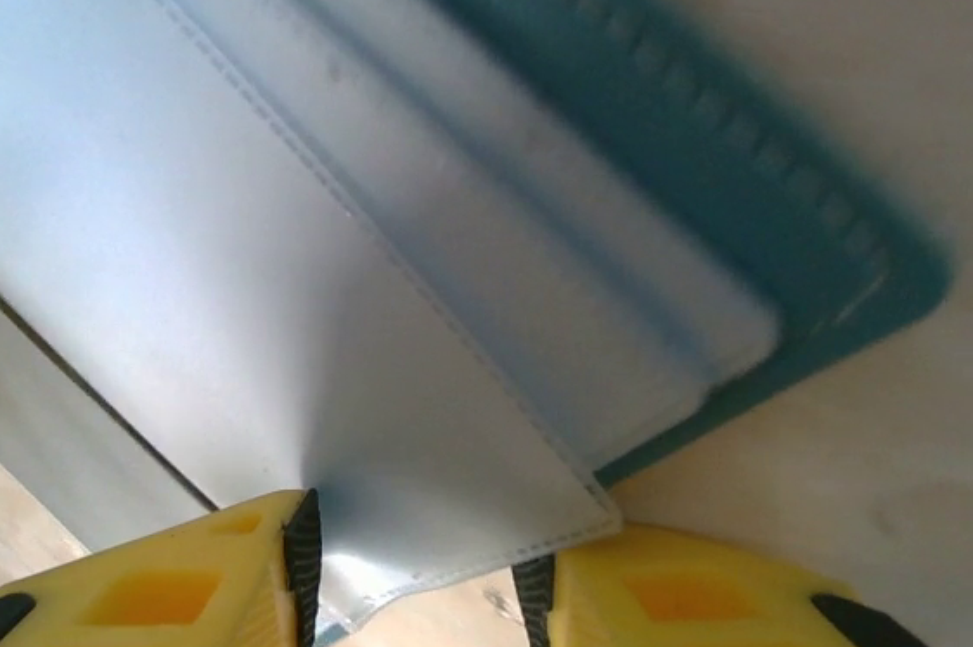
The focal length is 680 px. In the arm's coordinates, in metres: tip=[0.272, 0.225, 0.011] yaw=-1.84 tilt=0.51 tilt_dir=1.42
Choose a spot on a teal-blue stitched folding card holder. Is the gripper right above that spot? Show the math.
Teal-blue stitched folding card holder: pixel (766, 189)
Where the gripper would land: (423, 522)
Gap right in the image ≈ 0.030 m
Gap up in the image ≈ 0.055 m
Image right, in the arm's axes = (cos(yaw), sin(yaw)) = (cos(-1.84), sin(-1.84)) = (-0.266, -0.964)
Image up, in the arm's axes = (-sin(yaw), cos(yaw)) = (0.964, -0.266)
Move = gap right × image right + gap up × image up = 0.030 × (-0.266, -0.964) + 0.055 × (0.964, -0.266) = (0.045, -0.044) m
Goal = tip + move = (0.272, 0.225) + (0.045, -0.044) = (0.317, 0.181) m
Length of the move = √(0.045² + (-0.044)²) = 0.063 m
Lined up (within 0.02 m)? 0.063 ≥ 0.02, so no
